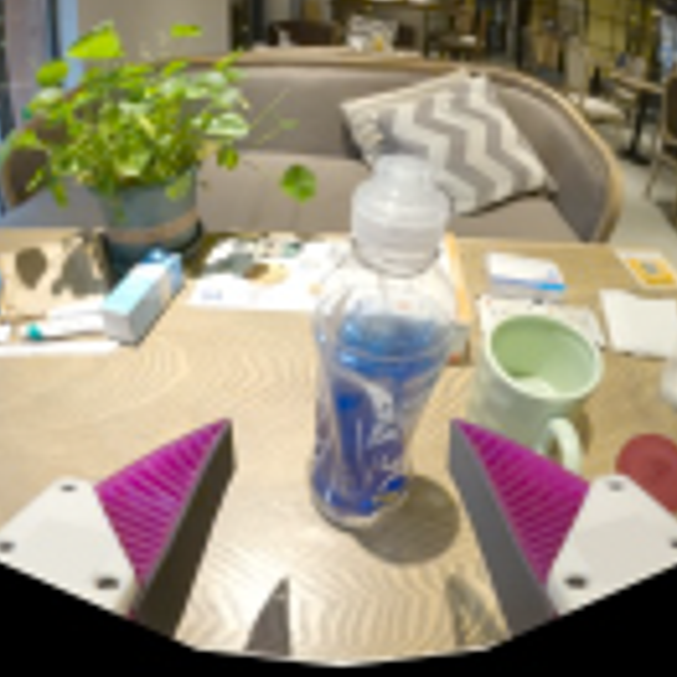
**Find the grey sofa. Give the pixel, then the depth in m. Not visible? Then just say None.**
(307, 126), 1.350 m

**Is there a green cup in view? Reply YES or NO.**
YES

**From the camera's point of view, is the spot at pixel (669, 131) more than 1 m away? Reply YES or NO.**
YES

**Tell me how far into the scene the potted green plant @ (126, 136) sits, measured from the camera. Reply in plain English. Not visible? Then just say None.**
0.394 m.

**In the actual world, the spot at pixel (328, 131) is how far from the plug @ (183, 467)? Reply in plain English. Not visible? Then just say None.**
None

